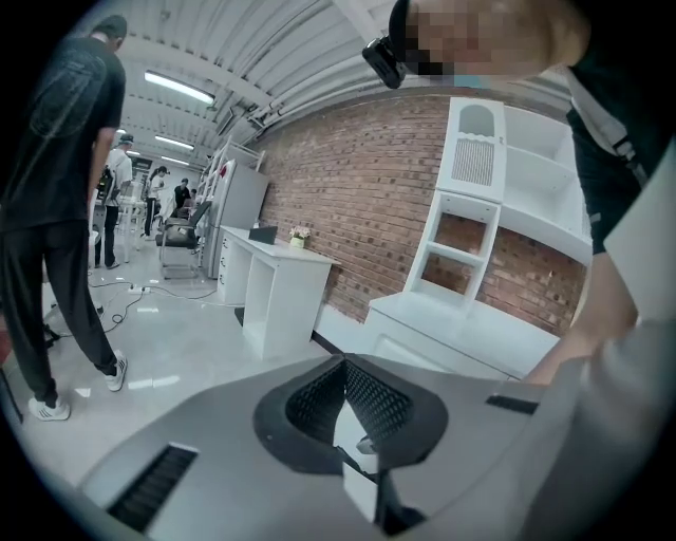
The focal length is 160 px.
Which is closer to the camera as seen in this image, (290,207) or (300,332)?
(300,332)

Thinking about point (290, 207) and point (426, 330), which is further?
point (290, 207)

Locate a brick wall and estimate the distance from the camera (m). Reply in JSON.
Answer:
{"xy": [359, 201], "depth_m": 1.183}

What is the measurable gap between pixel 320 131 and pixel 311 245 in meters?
1.36

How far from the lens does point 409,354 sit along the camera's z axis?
357mm

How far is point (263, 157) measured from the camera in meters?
2.21

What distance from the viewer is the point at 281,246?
3.660ft

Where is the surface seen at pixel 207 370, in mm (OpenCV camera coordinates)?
(-763, 574, 671)

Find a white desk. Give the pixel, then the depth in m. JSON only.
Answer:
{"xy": [278, 278], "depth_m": 0.842}

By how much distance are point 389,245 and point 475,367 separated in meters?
0.88

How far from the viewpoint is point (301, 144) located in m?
1.64

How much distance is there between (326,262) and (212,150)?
621.4 centimetres

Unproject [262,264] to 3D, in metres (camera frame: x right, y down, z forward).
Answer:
(-0.537, -0.046, 1.043)

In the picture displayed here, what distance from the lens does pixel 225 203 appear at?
1561 millimetres

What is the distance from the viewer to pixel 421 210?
92.4 centimetres

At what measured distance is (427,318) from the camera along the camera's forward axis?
0.42 meters

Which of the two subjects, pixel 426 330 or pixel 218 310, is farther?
pixel 218 310

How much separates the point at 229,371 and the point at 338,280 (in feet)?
3.23

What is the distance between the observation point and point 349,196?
124.1cm
